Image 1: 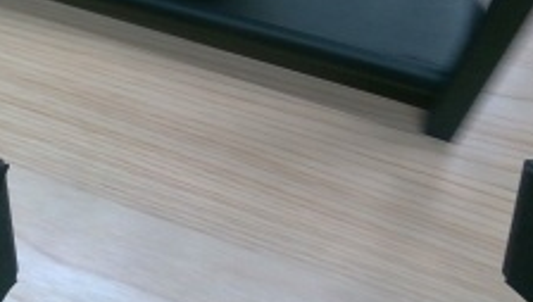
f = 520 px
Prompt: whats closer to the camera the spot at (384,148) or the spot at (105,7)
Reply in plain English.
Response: It looks like the spot at (384,148) is nearer.

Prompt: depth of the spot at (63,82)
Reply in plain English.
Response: Roughly 15 cm from the viewpoint.

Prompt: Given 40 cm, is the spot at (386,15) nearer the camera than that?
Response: yes

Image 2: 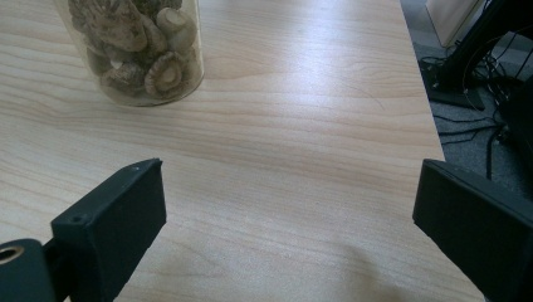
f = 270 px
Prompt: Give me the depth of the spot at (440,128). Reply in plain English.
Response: Looks like 115 cm.

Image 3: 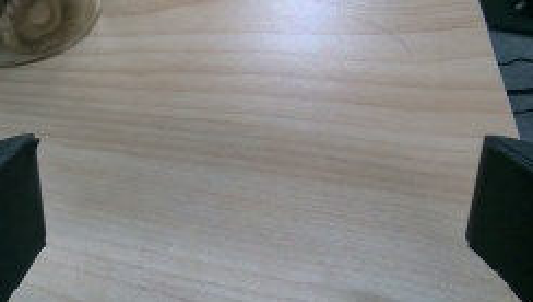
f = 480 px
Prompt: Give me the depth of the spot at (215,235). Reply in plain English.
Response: Roughly 12 cm.

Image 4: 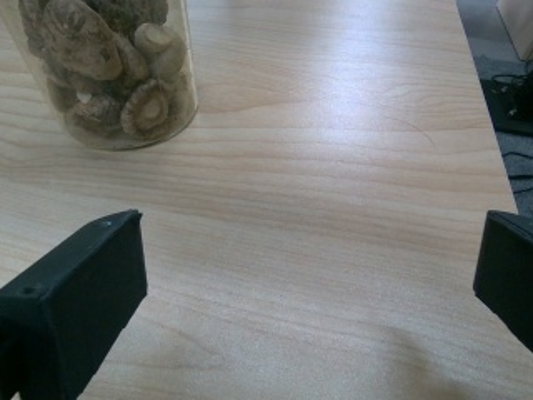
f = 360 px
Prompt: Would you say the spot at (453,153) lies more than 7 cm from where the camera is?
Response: yes

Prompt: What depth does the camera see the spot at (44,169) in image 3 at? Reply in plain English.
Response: About 13 cm from the camera.

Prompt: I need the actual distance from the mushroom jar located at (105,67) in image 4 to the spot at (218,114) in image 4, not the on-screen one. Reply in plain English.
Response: It comes to 6 cm.

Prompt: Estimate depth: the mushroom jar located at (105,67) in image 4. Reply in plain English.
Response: Maybe 13 cm.

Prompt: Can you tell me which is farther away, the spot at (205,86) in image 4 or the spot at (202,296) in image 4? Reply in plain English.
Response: It's the spot at (205,86) in image 4.

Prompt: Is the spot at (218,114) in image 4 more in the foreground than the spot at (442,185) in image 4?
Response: no

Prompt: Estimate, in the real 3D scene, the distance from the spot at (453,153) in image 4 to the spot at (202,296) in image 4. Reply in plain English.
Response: 13 cm or so.

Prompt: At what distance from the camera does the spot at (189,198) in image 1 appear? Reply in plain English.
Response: 13 cm from the camera.

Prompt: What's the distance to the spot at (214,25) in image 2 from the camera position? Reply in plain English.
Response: I'd say 21 cm.

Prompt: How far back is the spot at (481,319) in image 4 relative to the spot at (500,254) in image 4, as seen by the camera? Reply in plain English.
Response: 4 cm behind.

